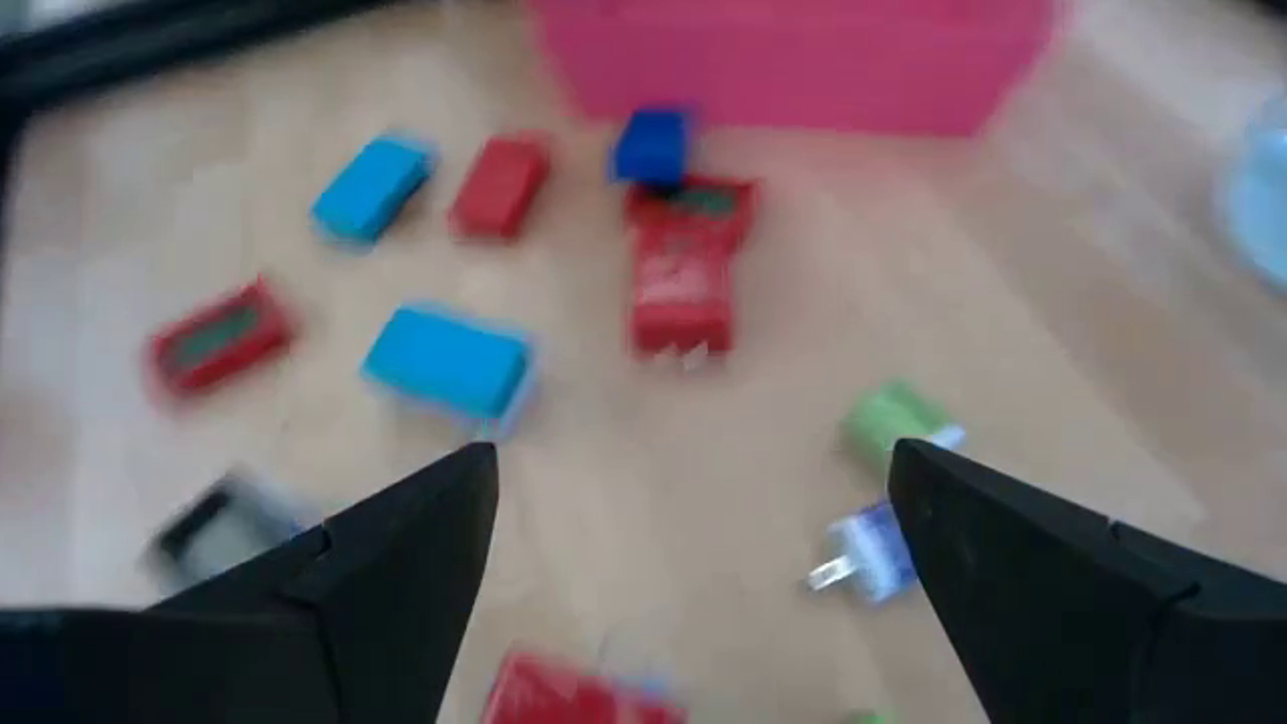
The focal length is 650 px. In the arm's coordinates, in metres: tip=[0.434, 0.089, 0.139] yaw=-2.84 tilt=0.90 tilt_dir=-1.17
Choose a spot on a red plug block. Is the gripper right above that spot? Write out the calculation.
Red plug block: pixel (511, 163)
Where the gripper would land: (720, 619)
Gap right in the picture: about -0.096 m
Gap up in the picture: about 0.219 m
Picture right, in the arm's axes = (cos(yaw), sin(yaw)) = (cos(-2.84), sin(-2.84)) = (-0.955, -0.297)
Picture up, in the arm's axes = (-sin(yaw), cos(yaw)) = (0.297, -0.955)
Move = gap right * picture right + gap up * picture up = -0.096 * (-0.955, -0.297) + 0.219 * (0.297, -0.955) = (0.157, -0.181) m
Target = tip + move = (0.434, 0.089) + (0.157, -0.181) = (0.591, -0.092) m
Distance to move = sqrt(0.157^2 + (-0.181)^2) = 0.240 m
Lined up (within 0.02 m)? 0.240 >= 0.02, so no
